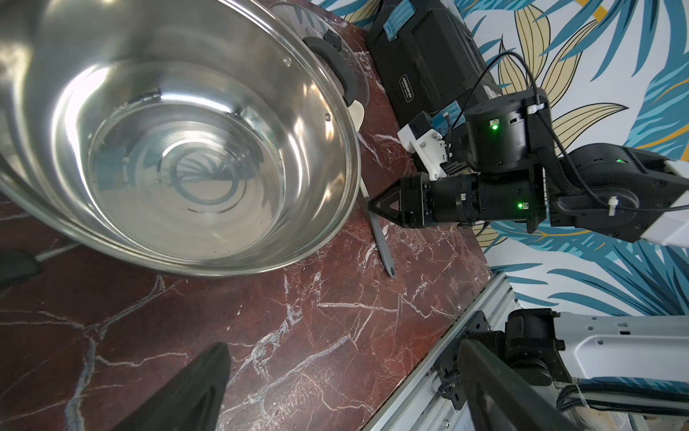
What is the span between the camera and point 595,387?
554 millimetres

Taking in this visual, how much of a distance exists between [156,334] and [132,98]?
0.20 m

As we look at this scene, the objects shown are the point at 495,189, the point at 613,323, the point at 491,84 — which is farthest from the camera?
the point at 491,84

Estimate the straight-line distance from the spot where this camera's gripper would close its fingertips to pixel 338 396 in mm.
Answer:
235

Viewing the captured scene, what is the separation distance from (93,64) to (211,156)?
11.3 cm

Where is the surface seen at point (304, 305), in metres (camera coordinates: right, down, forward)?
(-0.047, 0.102, 0.292)

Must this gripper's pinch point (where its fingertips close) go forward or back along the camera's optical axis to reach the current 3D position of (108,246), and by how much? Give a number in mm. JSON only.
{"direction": "forward", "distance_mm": 20}

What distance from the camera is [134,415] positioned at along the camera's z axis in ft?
0.20

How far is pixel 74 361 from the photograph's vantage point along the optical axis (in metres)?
0.17

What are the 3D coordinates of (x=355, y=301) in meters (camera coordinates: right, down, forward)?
(0.016, 0.114, 0.340)

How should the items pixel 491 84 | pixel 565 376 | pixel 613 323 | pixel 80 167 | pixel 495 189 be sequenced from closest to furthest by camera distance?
pixel 80 167
pixel 495 189
pixel 613 323
pixel 565 376
pixel 491 84

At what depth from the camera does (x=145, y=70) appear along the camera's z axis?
227 millimetres

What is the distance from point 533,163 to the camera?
0.780 feet

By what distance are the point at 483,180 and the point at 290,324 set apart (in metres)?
0.27

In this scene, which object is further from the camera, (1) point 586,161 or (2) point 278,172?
(2) point 278,172

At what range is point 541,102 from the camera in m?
0.22

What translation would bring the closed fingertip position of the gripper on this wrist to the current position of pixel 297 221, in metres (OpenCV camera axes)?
(-0.053, -0.043, 0.180)

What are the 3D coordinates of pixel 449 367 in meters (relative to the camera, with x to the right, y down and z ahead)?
(0.171, 0.232, 0.390)

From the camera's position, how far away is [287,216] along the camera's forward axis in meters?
0.30

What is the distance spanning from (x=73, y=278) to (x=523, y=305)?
849mm

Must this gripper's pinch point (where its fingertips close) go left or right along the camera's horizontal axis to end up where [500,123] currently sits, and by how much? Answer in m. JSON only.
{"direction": "right", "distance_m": 0.149}

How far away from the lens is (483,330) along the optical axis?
1.589 feet

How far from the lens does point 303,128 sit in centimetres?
30.3

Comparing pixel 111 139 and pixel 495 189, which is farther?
pixel 495 189

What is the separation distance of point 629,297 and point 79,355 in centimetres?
85.9

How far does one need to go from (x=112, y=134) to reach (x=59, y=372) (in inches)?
7.14

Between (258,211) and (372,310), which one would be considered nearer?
(258,211)
